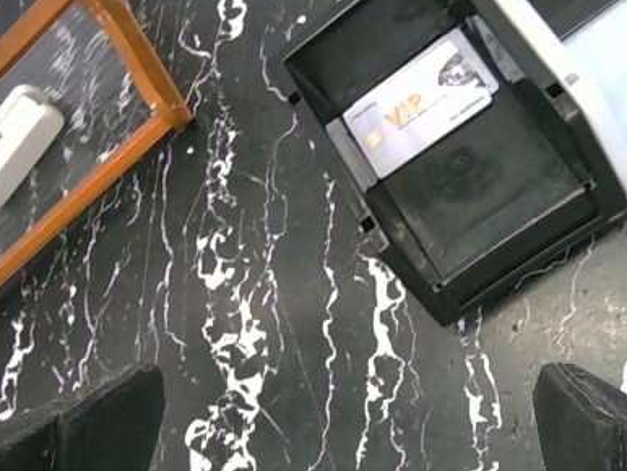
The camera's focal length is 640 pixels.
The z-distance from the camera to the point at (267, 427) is 41.9 centimetres.
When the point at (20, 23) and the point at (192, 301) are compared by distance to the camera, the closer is the point at (192, 301).
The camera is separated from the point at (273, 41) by 48.8 centimetres.
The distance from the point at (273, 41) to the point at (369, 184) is 15.9 centimetres.
